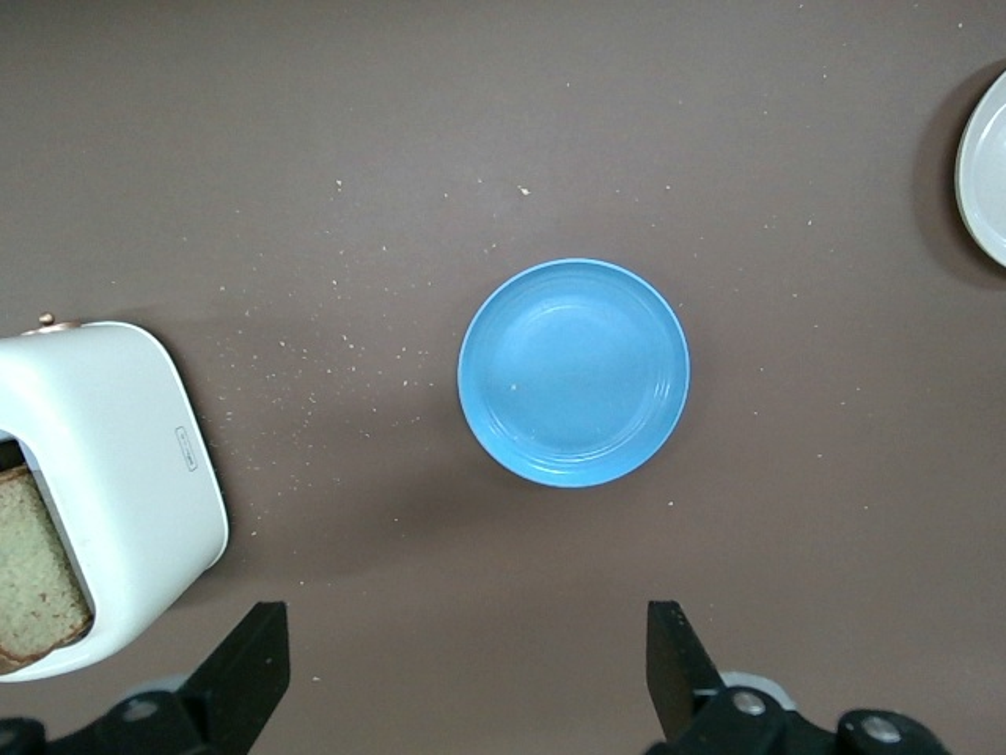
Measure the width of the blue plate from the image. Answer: Approx. 19.8 centimeters
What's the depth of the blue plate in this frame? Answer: Approx. 53.1 centimeters
